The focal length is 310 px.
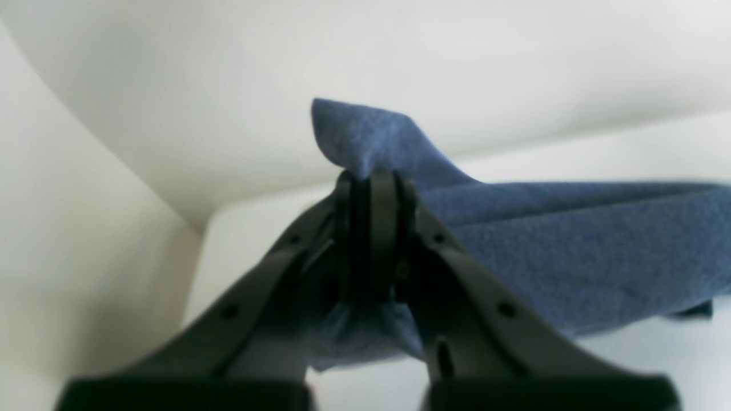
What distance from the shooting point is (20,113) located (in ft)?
1.431

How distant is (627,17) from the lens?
1.498 ft

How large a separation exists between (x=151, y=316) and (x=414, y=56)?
25.37 inches

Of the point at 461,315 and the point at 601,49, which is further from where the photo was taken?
the point at 601,49

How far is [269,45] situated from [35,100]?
0.361 m

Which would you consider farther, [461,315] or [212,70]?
[212,70]

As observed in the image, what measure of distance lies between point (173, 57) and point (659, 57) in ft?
2.531

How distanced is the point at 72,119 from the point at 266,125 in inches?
12.18

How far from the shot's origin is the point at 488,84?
1.732 feet

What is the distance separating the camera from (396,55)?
479 mm

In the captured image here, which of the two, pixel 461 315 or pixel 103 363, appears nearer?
pixel 461 315

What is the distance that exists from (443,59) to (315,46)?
20.1cm

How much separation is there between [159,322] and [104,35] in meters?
0.469

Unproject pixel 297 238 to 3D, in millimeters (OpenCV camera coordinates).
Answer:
(-22, 9, 91)

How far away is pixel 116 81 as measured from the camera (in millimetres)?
481

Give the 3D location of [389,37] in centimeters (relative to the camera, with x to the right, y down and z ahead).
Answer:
(2.6, -25.6, 46.3)

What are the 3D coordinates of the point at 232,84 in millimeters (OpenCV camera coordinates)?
(-226, -201, 501)

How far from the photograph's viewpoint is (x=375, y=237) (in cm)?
9.5

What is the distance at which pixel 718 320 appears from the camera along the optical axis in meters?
0.350

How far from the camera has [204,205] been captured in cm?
70.4

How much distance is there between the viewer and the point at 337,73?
0.496 m
